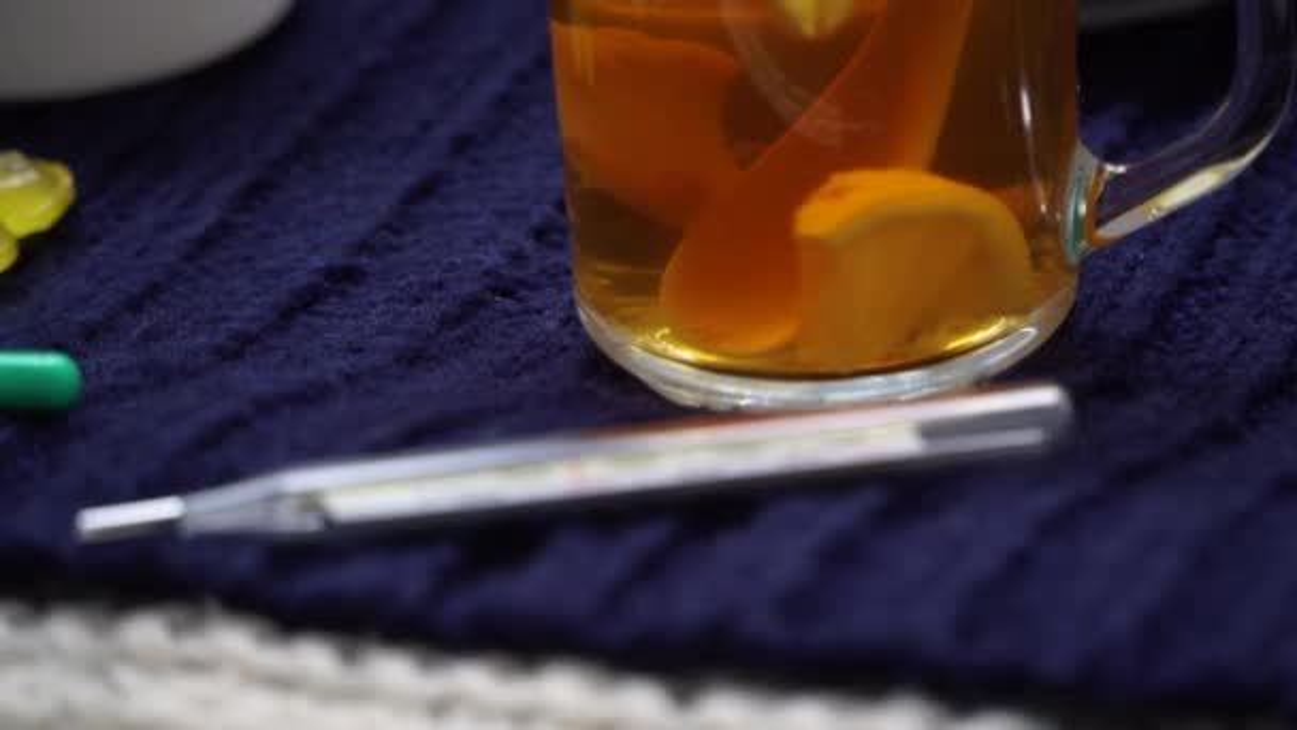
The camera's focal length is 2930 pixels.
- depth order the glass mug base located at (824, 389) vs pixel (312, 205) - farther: Pixel (312, 205)
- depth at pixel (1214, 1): 489 mm
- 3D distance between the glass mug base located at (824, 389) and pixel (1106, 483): 43 mm
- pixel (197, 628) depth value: 355 mm
